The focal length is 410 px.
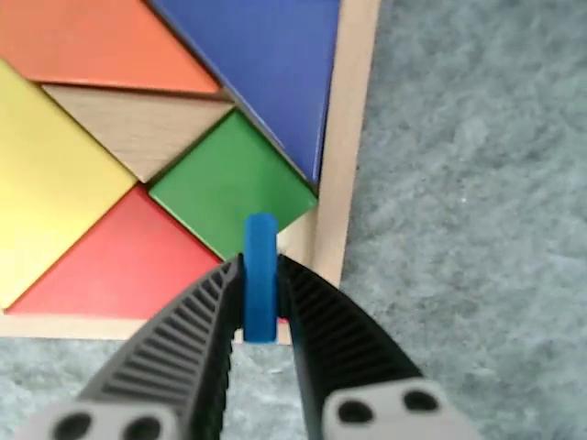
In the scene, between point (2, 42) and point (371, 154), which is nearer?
point (2, 42)

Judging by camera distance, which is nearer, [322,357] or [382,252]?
[322,357]

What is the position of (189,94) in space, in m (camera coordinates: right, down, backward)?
(-0.027, -0.034, -0.111)

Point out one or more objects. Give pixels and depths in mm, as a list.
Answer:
- square wooden tray (337, 175): 120 mm

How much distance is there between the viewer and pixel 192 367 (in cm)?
8.4

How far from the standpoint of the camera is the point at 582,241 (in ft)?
0.468

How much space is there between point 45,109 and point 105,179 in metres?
0.022

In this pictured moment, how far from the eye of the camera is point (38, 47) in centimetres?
9.9

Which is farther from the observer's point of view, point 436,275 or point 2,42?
point 436,275

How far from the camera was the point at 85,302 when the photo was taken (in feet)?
0.441

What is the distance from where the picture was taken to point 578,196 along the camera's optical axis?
0.440 feet

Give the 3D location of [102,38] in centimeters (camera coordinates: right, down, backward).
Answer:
(-4.5, -4.4, -9.9)

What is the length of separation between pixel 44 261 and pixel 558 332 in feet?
0.610

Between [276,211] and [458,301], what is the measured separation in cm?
7.9

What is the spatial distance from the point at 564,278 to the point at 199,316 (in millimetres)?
131

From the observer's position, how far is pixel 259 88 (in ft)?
0.357

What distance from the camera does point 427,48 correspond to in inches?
4.41

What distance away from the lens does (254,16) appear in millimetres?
102
